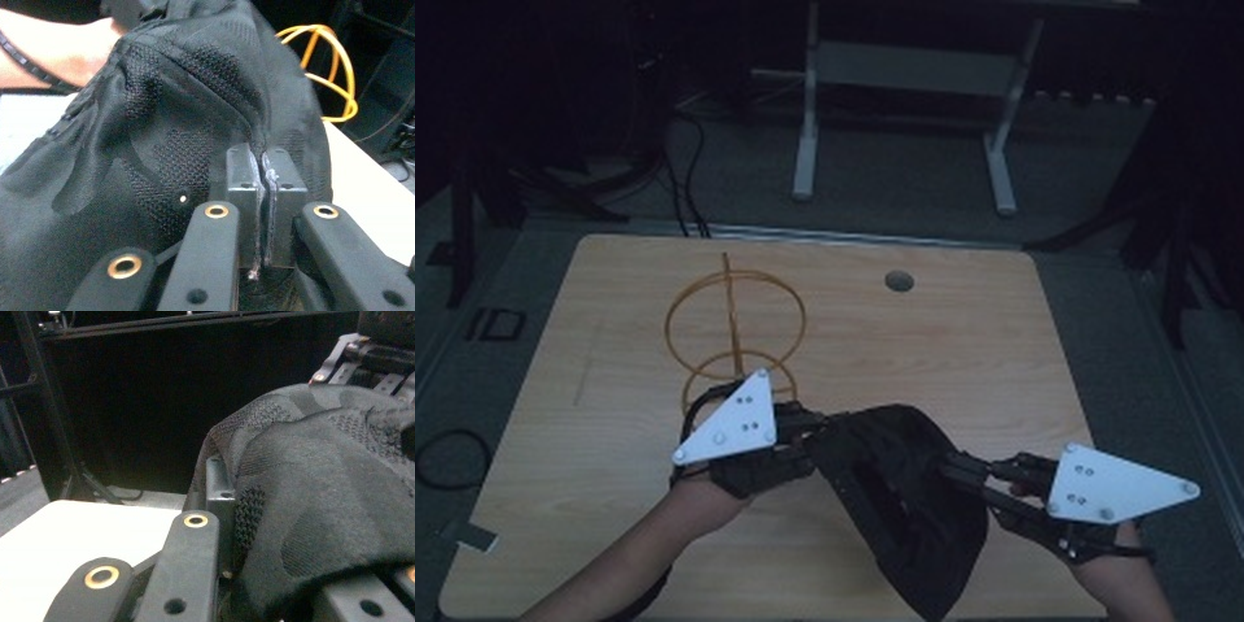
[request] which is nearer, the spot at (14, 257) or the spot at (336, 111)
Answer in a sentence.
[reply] The spot at (14, 257) sits closer.
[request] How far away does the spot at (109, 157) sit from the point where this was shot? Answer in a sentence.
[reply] I'd estimate 107 mm.
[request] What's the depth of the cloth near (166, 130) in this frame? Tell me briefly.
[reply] 112 mm or so.
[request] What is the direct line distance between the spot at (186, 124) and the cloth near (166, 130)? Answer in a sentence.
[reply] The distance is about 8 mm.
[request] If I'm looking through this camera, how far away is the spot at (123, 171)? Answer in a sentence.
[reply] That's 105 mm.
